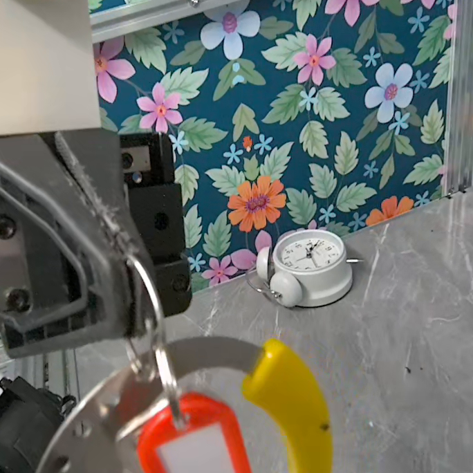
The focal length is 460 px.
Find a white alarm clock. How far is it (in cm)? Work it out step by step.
Pixel: (303, 268)
Edge pixels: (264, 281), (347, 257)
Apparent size = sqrt((347 - 264)**2 + (281 - 257)**2) = 86 px
Physical size ~ 11.8 cm
Depth = focal length * physical size / apparent size = 460 * 11.8 / 86 = 63.1 cm
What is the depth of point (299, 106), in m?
0.737
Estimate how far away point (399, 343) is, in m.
0.570
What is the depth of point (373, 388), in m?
0.527
